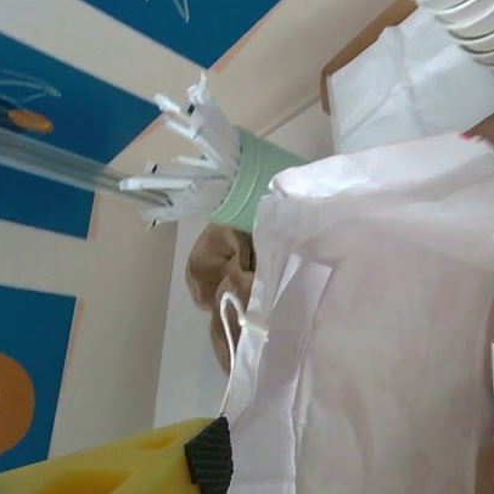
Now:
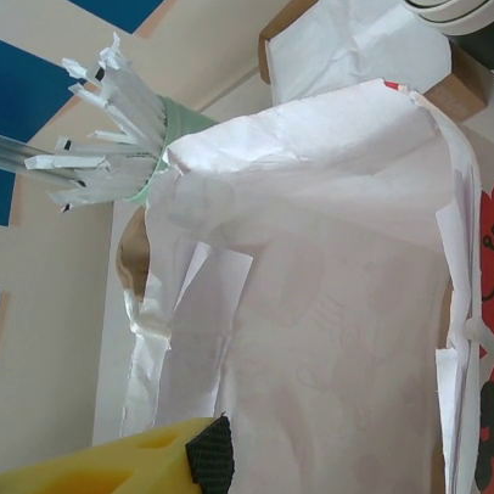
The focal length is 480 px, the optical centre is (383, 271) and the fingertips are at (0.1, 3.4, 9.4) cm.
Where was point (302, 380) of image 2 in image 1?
[365, 378]
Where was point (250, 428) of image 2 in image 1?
[322, 417]
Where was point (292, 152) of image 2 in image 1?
[376, 183]
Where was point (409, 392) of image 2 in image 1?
[456, 395]
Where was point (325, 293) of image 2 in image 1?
[387, 303]
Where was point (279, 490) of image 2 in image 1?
[344, 473]
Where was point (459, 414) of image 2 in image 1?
out of view
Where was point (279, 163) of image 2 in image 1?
[364, 191]
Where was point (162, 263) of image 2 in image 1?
[263, 270]
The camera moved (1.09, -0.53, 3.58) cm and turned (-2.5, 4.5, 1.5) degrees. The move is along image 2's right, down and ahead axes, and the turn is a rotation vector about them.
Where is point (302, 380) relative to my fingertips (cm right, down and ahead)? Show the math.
Match in image 1: (365, 378)
Lens distortion: small
Without the rotation = (365, 378) rotated by (2.5, -4.5, -1.5) degrees = (330, 358)
Parallax in x = 330 - 302 = 28 px
Pixels from centre = 330 - 383 = -53 px
Depth = (focal length * move right - pixels from centre * move ahead) / parallax = (480 * 1.09 - (-53) * 3.58) / 28 = (523.2 - (-189.74)) / 28 = 712.94 / 28 = 25.5 cm
Right of the camera = (x - centre x) * depth / focal length = (302 - 383) * 25.5 / 480 = -4.3 cm
Down from the camera = (y - centre y) * depth / focal length = (380 - 271) * 25.5 / 480 = 5.8 cm
From the fingertips = (right, down, depth) - fingertips = (-4.3, 5.8, 25.5) - (0.1, 3.4, 9.4) = (-4.4, 2.4, 16.1) cm
Is that point where the fingertips would close? no
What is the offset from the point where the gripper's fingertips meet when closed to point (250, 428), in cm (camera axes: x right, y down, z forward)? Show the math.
Match in image 1: (322, 417)
Lens distortion: small
Without the rotation = (322, 417) rotated by (2.5, -4.5, -1.5) degrees = (288, 398)
Parallax in x = 288 - 250 = 38 px
Pixels from centre = 288 - 383 = -95 px
Depth = (focal length * move right - pixels from centre * move ahead) / parallax = (480 * 1.09 - (-95) * 3.58) / 38 = (523.2 - (-340.1)) / 38 = 863.3 / 38 = 22.7 cm
Right of the camera = (x - centre x) * depth / focal length = (250 - 383) * 22.7 / 480 = -6.3 cm
Down from the camera = (y - centre y) * depth / focal length = (428 - 271) * 22.7 / 480 = 7.4 cm
From the fingertips = (right, down, depth) - fingertips = (-6.3, 7.4, 22.7) - (0.1, 3.4, 9.4) = (-6.4, 4.0, 13.3) cm
Is that point where the fingertips would close? no
